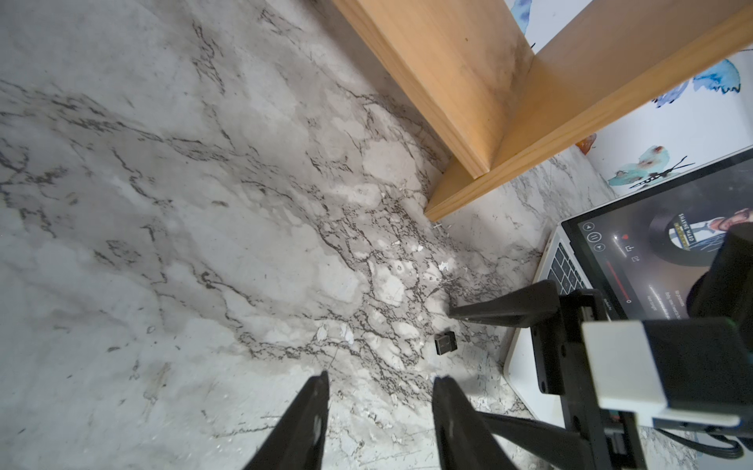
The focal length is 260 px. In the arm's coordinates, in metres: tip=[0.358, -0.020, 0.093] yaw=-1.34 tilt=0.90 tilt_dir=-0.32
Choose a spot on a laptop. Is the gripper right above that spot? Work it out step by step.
Laptop: pixel (636, 248)
Going straight down, the gripper lands at: (304, 357)
Gap right in the picture ~ 0.376 m
Gap up in the picture ~ 0.098 m
Picture right, in the arm's axes = (cos(yaw), sin(yaw)) = (cos(-1.34), sin(-1.34)) = (0.229, -0.973)
Picture up, in the arm's axes = (-sin(yaw), cos(yaw)) = (0.973, 0.229)
Move = gap right * picture right + gap up * picture up = 0.376 * (0.229, -0.973) + 0.098 * (0.973, 0.229) = (0.181, -0.343) m
New position = tip + move = (0.358, -0.020) + (0.181, -0.343) = (0.539, -0.363) m
Length of the move = sqrt(0.181**2 + (-0.343)**2) = 0.388 m
Lined up (within 0.02 m)? 0.388 >= 0.02, so no
